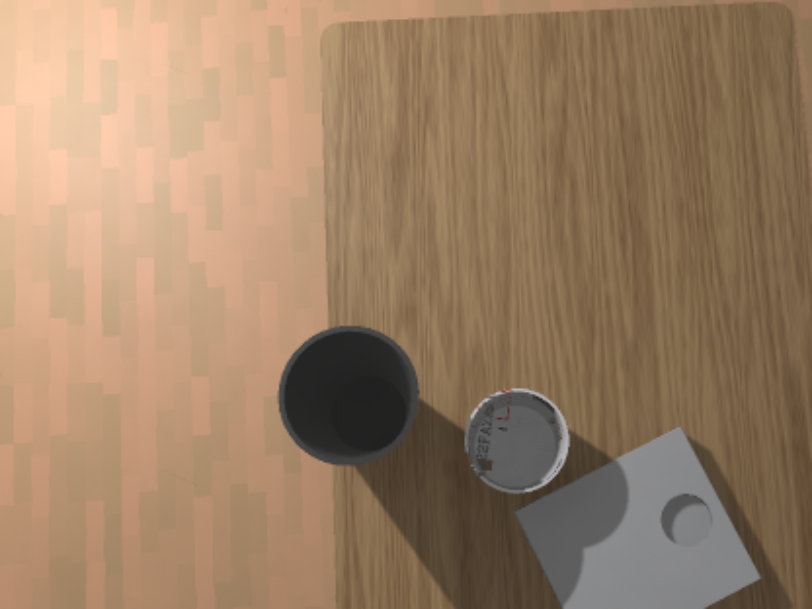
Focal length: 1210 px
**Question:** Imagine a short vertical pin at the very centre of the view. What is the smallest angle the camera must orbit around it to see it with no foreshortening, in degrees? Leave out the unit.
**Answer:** 79

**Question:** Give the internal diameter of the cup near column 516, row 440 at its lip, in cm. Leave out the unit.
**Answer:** 5

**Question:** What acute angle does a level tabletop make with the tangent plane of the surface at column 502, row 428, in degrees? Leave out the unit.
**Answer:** 0

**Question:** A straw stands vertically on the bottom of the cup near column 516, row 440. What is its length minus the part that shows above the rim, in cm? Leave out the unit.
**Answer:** 5

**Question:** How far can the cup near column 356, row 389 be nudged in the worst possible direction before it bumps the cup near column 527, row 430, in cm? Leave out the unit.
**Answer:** 3

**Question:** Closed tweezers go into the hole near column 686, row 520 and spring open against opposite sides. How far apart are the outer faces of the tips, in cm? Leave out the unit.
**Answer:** 3

